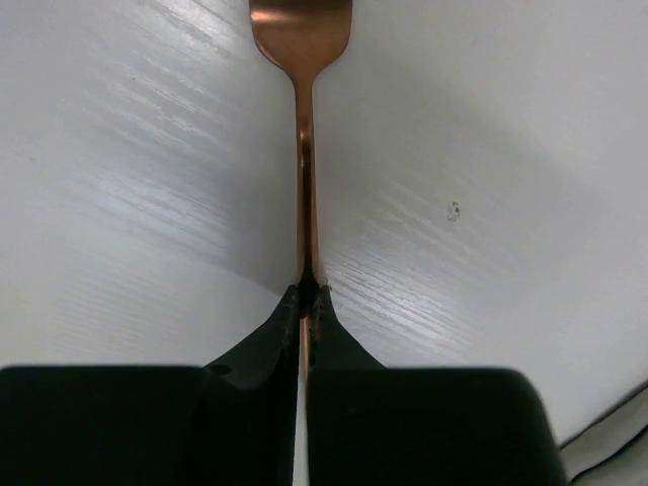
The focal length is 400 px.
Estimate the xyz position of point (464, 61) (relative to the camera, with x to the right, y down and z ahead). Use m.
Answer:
(0.040, -0.053, 0.113)

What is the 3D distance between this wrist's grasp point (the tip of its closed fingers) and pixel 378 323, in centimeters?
3.3

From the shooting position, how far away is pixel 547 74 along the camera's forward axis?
0.116 meters

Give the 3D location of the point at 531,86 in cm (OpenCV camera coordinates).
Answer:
(6.2, -4.8, 11.8)

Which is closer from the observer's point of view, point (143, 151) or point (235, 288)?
point (143, 151)

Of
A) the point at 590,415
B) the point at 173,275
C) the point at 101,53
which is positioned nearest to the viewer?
the point at 101,53

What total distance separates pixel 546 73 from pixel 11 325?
7.95 inches

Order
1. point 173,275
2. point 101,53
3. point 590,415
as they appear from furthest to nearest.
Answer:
1. point 590,415
2. point 173,275
3. point 101,53

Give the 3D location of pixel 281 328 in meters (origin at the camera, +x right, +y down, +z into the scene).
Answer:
(-0.011, 0.021, 0.101)

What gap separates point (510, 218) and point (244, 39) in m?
0.105

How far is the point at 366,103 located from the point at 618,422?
21.3cm

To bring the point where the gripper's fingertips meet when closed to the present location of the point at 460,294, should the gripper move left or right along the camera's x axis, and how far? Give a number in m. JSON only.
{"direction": "right", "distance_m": 0.060}

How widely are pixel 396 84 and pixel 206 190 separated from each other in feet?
0.218

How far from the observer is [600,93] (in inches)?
4.75

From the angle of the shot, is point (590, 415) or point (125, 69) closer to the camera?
point (125, 69)

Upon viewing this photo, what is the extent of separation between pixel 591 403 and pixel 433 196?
0.155 metres

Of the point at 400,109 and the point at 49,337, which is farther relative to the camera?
the point at 49,337

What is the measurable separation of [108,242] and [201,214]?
0.111 feet

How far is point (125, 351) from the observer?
15.8 centimetres

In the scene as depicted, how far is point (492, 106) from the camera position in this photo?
0.394 feet

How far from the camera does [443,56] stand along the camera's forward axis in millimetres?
112

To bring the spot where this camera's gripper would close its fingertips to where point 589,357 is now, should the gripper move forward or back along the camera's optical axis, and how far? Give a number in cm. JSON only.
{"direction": "forward", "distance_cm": 3.4}

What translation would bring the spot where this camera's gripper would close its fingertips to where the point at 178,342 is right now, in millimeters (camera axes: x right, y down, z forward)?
(-52, 22, 8)

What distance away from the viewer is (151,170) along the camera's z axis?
122mm

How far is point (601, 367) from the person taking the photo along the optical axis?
0.188 m

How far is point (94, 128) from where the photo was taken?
11.4 cm

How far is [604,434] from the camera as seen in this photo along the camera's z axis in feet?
0.683
